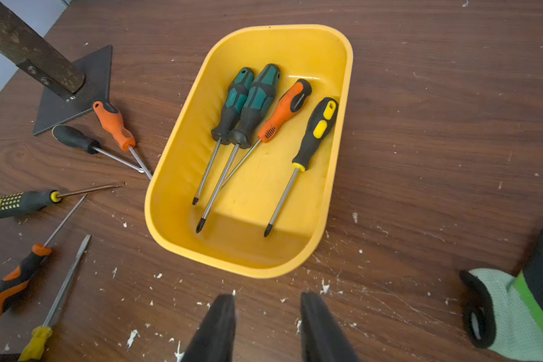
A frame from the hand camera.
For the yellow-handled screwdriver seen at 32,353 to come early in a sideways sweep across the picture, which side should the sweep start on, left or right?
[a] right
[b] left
b
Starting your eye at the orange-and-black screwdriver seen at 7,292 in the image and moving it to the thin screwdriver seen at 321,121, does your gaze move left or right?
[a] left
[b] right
b
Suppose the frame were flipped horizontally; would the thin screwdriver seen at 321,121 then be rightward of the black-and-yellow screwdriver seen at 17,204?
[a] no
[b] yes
a
